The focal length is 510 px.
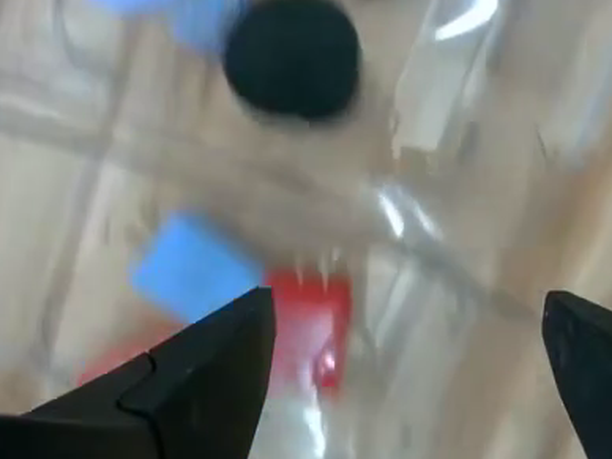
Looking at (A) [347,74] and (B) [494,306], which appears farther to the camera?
(B) [494,306]

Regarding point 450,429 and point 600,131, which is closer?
point 600,131

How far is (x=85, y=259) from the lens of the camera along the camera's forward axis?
0.30 m

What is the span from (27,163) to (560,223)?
0.29 metres

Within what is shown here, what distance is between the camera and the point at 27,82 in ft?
0.93

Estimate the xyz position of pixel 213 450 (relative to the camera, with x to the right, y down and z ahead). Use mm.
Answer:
(-13, 33, 77)

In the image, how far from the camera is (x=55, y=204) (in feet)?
0.97

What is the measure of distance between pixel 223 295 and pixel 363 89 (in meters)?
0.13

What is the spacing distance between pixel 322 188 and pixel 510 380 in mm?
157

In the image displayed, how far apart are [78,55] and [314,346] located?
7.62 inches

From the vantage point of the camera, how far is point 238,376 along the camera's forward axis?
87mm

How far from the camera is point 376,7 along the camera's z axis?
0.26m

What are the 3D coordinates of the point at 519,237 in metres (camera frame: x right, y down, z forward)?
(0.119, 0.004, 0.272)

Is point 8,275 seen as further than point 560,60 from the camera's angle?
Yes

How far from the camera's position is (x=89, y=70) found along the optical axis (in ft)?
0.91

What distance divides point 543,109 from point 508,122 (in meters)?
0.02

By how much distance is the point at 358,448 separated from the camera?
306 millimetres

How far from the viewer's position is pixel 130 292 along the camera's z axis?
30.0 centimetres

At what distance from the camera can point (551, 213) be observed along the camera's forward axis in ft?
0.88

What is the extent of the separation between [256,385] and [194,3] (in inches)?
7.57

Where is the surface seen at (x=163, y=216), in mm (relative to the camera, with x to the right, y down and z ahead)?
(-77, -7, 290)
